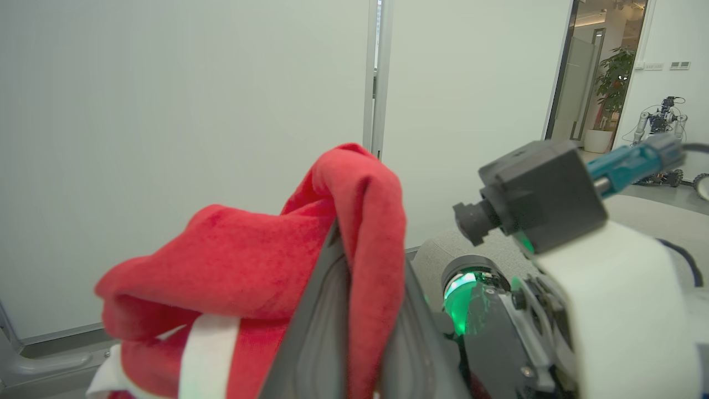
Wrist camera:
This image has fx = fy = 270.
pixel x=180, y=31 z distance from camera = 592 mm
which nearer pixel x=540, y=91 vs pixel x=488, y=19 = pixel x=488, y=19
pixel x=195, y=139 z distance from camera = 669 mm
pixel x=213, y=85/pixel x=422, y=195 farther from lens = pixel x=422, y=195
